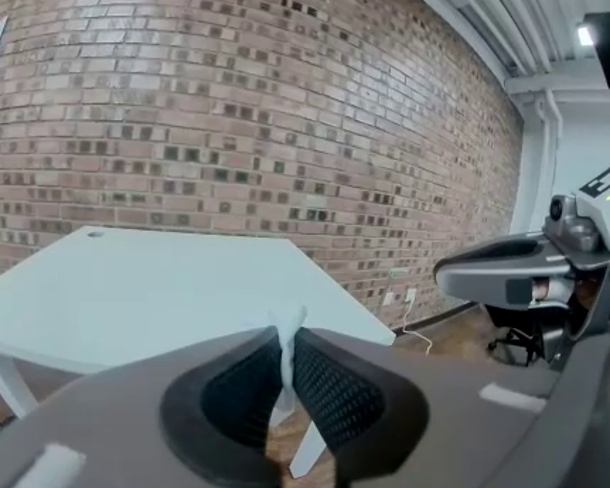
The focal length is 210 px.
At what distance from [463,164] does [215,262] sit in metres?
1.719

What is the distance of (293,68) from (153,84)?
537mm

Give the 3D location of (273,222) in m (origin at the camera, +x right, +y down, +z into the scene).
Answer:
(-0.127, -0.087, 0.859)

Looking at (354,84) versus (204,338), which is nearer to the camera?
(204,338)

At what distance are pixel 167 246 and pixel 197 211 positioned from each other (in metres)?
0.200

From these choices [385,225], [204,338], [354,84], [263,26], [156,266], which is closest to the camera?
[204,338]

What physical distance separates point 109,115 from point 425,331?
2.397 meters

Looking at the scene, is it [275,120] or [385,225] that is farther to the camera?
[385,225]

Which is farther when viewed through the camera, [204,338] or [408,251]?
[408,251]

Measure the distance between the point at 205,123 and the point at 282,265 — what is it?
56.2 cm

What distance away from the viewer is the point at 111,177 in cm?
54.6

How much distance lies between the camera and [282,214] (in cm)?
86.3

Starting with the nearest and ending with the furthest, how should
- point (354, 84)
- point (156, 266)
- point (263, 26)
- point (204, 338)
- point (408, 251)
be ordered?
point (204, 338)
point (156, 266)
point (263, 26)
point (354, 84)
point (408, 251)

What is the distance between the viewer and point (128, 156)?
55.1cm

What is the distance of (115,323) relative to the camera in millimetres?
249

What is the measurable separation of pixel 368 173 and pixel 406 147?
1.016ft

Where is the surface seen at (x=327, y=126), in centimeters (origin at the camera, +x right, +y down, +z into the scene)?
(10.4, -49.5, 82.3)

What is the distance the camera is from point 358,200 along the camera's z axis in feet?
3.289

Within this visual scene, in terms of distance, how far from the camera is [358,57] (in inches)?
30.41

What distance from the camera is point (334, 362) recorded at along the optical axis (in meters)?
0.077

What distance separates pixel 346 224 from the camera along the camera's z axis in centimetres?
101.3

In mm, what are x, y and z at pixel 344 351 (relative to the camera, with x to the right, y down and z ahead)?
(17, 45, 85)

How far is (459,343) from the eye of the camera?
154.6cm
